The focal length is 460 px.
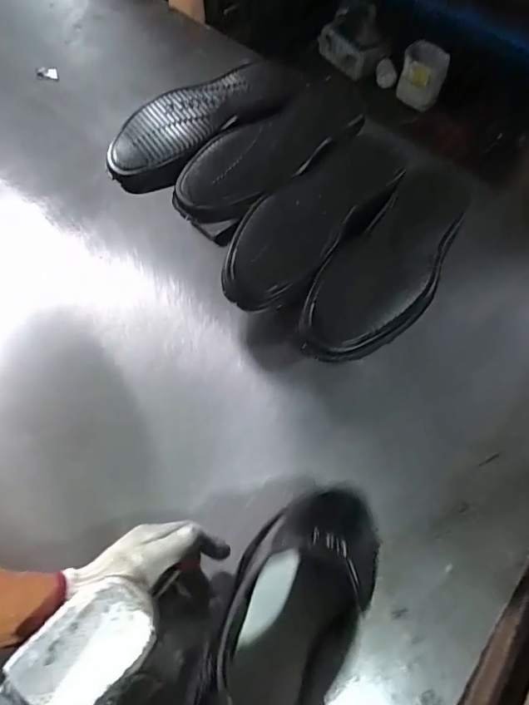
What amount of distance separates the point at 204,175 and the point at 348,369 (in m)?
0.296

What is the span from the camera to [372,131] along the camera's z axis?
577 mm

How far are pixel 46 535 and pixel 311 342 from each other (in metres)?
0.365

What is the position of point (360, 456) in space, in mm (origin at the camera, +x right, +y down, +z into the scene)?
(119, 128, 572)

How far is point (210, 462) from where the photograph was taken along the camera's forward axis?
57.3 centimetres

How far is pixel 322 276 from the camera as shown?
1.502 ft

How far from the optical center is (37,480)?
1.782 ft

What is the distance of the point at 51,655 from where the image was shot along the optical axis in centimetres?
31.2

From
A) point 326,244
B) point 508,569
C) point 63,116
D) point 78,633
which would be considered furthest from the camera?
point 63,116

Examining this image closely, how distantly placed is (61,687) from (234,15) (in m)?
2.786

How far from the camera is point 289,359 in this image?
62.6cm

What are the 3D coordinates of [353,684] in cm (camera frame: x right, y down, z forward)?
(9.0, 33.3, 46.2)

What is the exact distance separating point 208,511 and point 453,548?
28.7 cm

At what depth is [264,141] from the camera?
543 mm

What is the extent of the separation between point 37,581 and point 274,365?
1.184 feet

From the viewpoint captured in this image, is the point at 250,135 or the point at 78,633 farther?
the point at 250,135

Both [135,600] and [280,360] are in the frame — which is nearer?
[135,600]

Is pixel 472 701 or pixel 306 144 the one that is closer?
pixel 306 144

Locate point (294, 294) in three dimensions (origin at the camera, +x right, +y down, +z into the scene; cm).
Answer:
(3.0, -5.8, 46.2)

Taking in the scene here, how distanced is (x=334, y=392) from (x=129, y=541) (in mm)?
301

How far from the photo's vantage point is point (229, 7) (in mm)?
2237

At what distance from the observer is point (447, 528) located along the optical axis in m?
0.542

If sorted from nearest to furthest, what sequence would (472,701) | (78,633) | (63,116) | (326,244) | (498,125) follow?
1. (78,633)
2. (326,244)
3. (63,116)
4. (472,701)
5. (498,125)
